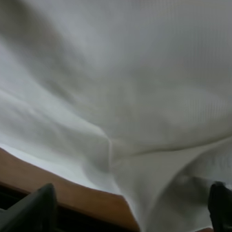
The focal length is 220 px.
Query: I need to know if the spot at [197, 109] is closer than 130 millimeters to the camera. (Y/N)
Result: Y
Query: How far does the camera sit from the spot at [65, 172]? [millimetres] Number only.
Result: 131
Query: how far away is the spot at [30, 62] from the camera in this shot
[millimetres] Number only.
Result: 88
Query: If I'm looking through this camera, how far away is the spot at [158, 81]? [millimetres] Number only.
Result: 75
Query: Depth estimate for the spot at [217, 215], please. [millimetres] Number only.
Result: 83
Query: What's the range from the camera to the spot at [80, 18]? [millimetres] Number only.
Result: 69
